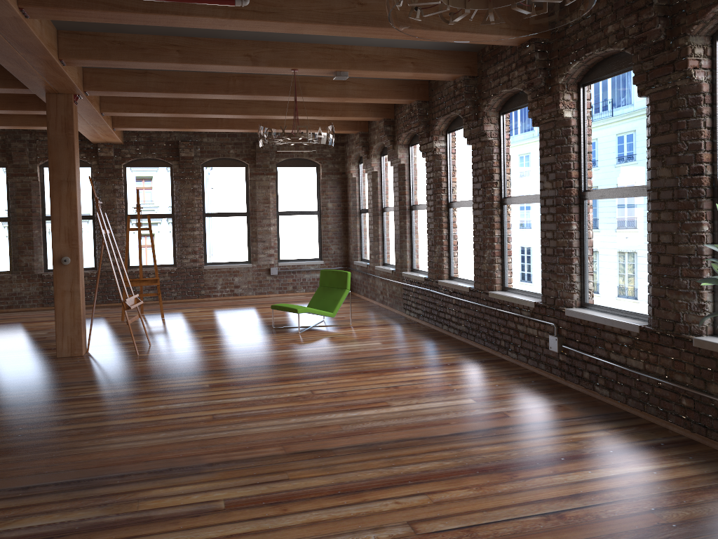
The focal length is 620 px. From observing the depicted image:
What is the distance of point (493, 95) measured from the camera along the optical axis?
667 cm

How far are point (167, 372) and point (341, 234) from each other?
23.1 ft

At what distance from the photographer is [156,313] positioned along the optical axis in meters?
10.8

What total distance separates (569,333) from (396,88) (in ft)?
13.8

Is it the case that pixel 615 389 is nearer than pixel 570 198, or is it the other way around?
pixel 615 389

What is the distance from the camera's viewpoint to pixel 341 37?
6328 mm

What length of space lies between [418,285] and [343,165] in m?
4.68

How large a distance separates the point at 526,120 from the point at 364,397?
332 centimetres

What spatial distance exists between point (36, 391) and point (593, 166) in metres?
5.48

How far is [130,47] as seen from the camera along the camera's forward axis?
603 centimetres

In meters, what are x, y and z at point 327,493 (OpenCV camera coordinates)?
(-0.18, 1.42, 3.49)

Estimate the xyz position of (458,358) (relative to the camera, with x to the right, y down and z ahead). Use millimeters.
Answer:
(1082, 1279, 6728)

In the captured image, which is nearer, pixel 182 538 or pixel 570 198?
pixel 182 538

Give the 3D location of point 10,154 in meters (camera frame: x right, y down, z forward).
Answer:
(-6.40, -1.59, 11.39)

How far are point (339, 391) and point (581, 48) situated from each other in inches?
142

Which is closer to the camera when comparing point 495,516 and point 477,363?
point 495,516

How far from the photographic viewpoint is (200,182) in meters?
12.4

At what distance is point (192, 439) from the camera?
4.42 meters

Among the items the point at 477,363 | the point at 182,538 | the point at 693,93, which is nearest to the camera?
the point at 182,538

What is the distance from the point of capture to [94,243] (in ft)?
39.3

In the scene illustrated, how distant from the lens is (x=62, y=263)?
23.9ft

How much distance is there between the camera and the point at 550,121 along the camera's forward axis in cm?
575

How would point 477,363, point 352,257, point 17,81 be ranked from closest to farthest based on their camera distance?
point 477,363 < point 17,81 < point 352,257
